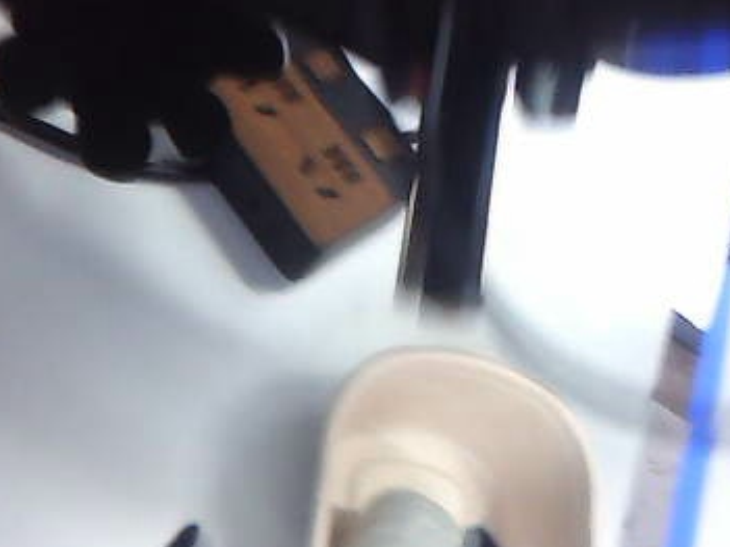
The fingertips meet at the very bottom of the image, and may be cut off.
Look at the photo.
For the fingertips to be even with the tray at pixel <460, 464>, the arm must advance 21.6 cm.
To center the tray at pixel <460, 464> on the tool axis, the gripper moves 2.1 cm right and 21.8 cm down.
